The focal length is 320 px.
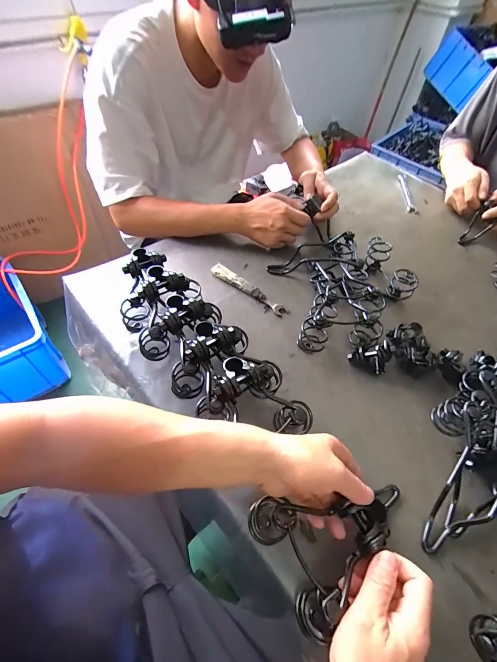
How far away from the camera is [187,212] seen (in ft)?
2.127

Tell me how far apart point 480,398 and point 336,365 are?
0.189m

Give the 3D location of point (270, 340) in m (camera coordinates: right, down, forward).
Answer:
(0.036, 0.016, 0.530)

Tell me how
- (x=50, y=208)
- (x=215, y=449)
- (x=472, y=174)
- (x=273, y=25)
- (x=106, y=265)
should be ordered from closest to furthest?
(x=215, y=449) < (x=273, y=25) < (x=106, y=265) < (x=472, y=174) < (x=50, y=208)

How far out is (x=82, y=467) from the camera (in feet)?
0.901

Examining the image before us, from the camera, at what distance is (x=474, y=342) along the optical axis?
1.807 feet

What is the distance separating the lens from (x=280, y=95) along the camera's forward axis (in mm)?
818

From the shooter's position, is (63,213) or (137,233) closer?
(137,233)

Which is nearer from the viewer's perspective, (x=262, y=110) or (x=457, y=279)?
(x=457, y=279)

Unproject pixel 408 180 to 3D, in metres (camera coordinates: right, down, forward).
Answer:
(0.446, -0.421, 0.898)

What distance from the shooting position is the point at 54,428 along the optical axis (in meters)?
0.270

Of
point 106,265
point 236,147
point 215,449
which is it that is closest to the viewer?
point 215,449

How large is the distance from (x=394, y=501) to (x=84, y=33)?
4.719 ft

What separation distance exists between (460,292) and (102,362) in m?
0.698

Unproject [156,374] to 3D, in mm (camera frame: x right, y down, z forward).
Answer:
(-136, 65, 475)

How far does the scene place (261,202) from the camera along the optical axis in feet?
2.082

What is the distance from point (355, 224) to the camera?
0.748 m

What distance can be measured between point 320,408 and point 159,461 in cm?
25.1

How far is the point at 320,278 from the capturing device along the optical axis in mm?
572

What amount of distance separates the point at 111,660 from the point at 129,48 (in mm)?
833

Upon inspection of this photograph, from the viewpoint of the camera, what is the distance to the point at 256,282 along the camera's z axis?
0.634 m

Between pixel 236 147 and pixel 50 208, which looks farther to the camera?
pixel 50 208

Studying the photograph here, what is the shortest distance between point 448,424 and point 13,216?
4.906 feet
